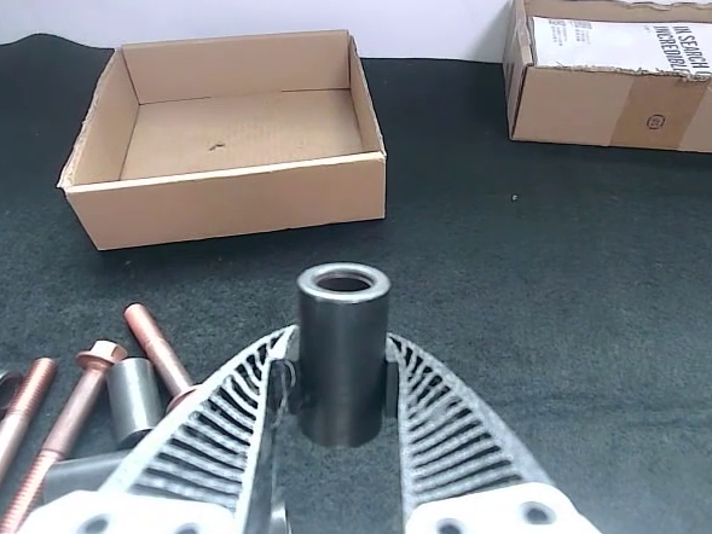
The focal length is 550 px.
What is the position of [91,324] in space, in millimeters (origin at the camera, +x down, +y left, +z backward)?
(28, 127, -266)

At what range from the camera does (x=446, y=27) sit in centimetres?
42.6

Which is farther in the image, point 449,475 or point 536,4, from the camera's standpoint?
point 536,4

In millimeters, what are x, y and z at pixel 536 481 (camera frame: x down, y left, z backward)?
(32, -27, -84)

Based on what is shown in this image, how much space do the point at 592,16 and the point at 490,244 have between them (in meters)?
0.227

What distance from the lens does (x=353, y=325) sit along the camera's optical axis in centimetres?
10.9

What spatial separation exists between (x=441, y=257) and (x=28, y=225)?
0.238m

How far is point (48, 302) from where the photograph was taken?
10.91 inches

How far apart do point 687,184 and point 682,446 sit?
174 millimetres

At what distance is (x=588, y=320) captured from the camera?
25.7cm

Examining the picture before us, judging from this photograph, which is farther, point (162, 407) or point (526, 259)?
point (526, 259)

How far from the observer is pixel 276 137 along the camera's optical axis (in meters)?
0.364

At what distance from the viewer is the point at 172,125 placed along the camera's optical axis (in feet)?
1.229

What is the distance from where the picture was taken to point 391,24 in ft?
1.410

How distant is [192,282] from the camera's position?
0.283 meters

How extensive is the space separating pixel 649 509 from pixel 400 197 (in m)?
0.195

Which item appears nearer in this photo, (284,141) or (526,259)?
(526,259)

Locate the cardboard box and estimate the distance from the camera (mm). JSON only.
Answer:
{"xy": [226, 202], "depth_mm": 281}
